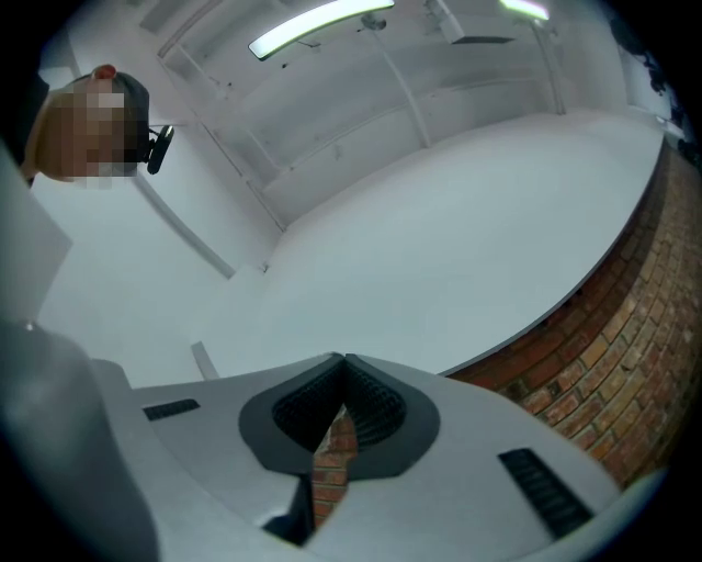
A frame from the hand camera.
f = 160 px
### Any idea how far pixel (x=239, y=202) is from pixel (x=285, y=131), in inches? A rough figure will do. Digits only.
34

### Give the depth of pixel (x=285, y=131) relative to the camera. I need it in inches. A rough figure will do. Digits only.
50

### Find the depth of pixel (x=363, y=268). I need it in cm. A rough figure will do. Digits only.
64

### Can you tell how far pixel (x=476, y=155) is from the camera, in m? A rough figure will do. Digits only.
0.78

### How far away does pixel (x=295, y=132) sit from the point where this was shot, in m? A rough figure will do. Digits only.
1.30

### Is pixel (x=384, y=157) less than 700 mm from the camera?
no

